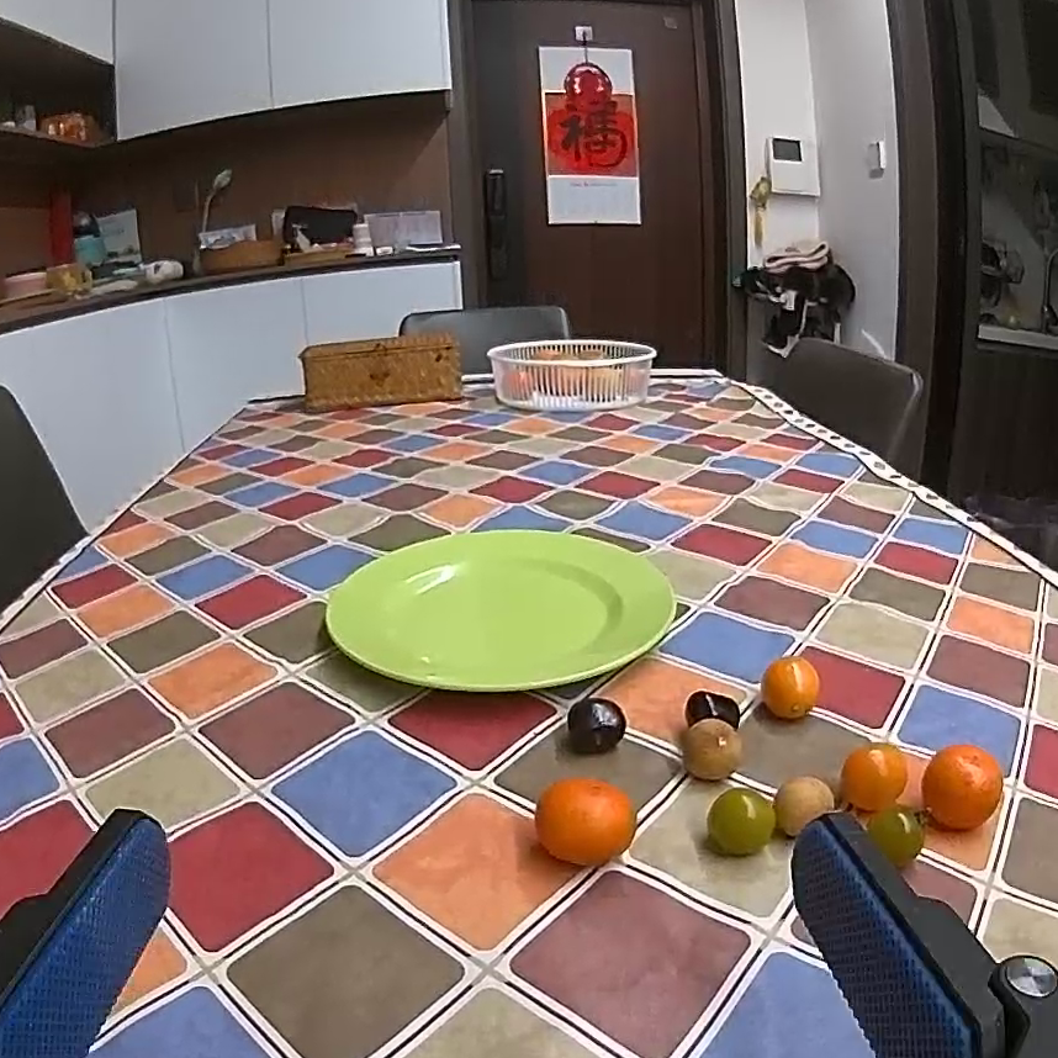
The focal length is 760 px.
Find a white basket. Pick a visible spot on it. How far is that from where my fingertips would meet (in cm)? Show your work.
Where the fingertips would meet: pixel (479, 799), depth ≈ 13.1 cm
White basket: pixel (534, 373), depth ≈ 105.6 cm
Forward = object depth − fingertip depth = 105.6 − 13.1 = 92.5 cm
Right of the fingertips ≈ 7.7 cm
Down from the fingertips ≈ -36.3 cm
Total distance = √(forward² + right² + down²) = √(92.5² + 7.7² + (-36.3)²) = 99.7 cm
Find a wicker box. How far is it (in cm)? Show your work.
Position in the image: (376, 373)
Edge pixels: (303, 379), (459, 364)
Span in the image = √((459 − 303)² + (379 − 364)²) = 157 px
Actual span ≈ 24.9 cm
Distance from the camera = focal length × actual span / span in the image = 760 × 24.9 / 157 = 120.5 cm
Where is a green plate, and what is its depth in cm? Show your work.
Position in the image: (479, 612)
Edge pixels: (327, 611), (673, 611)
Span in the image = 673 − 327 = 346 px
Actual span ≈ 21.7 cm
Distance from the camera = focal length × actual span / span in the image = 760 × 21.7 / 346 = 47.7 cm
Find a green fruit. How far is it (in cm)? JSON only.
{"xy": [739, 818], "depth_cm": 28.7}
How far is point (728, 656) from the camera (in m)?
0.44
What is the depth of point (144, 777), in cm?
35.7
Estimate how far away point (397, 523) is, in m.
0.67
